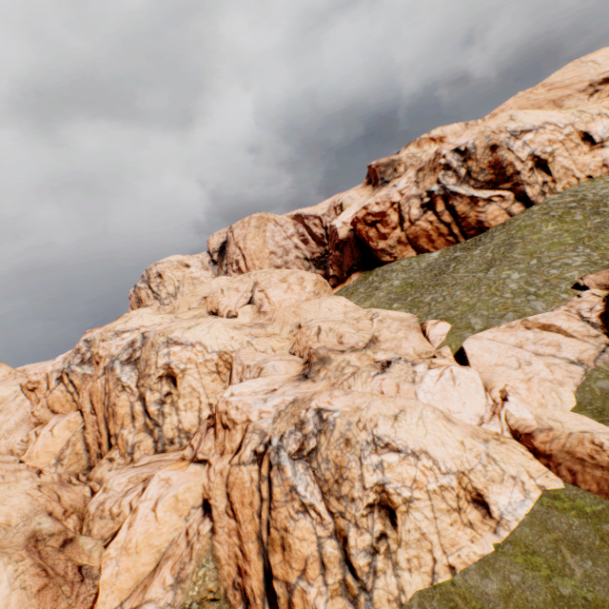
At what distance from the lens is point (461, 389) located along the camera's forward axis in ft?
62.1

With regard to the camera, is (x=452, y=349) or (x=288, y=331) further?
(x=288, y=331)

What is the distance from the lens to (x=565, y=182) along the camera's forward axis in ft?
138

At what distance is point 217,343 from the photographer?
34.2 metres

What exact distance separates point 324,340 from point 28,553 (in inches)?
964

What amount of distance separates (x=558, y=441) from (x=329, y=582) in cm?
1265

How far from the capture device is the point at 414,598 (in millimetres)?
12648

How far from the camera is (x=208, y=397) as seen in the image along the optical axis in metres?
32.2

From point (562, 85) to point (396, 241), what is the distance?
1571 inches

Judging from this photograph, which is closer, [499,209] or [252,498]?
[252,498]

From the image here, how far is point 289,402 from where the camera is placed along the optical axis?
762 inches

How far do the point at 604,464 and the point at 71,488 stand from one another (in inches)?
1321

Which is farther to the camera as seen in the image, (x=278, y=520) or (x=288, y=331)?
(x=288, y=331)

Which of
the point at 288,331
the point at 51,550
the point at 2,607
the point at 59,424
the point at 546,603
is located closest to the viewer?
the point at 546,603

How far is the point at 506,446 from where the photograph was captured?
52.5 feet

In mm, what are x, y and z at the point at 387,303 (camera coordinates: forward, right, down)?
(41438, 11331, -194)

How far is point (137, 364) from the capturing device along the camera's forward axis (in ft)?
116

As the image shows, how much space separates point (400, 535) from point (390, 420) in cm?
469

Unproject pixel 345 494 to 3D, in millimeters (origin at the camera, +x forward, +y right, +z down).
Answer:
(13641, 1854, 8504)

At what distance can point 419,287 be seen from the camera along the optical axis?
40.2 m

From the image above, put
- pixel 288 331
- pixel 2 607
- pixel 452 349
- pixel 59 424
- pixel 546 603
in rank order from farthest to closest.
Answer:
1. pixel 59 424
2. pixel 288 331
3. pixel 452 349
4. pixel 2 607
5. pixel 546 603

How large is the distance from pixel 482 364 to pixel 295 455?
1451 centimetres

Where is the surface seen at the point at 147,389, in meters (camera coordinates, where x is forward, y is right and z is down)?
(31.91, -16.50, 8.92)
